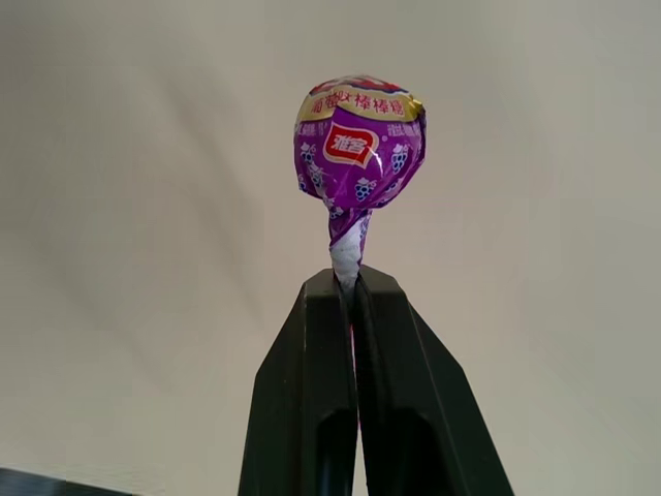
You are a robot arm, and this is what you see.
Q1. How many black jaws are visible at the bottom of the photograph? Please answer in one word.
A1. Two

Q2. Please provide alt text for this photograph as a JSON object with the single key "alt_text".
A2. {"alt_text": "A lollipop in a purple wrapper held between dark gripper jaws against a plain pale background."}

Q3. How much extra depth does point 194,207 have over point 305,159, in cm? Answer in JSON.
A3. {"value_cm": 7.7}

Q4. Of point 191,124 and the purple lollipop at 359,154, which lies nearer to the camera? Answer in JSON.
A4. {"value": "purple lollipop at 359,154"}

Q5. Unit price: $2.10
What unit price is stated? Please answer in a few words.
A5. $2.10 per unit

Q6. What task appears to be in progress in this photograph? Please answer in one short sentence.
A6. A gripper is holding a wrapped lollipop by its stick.

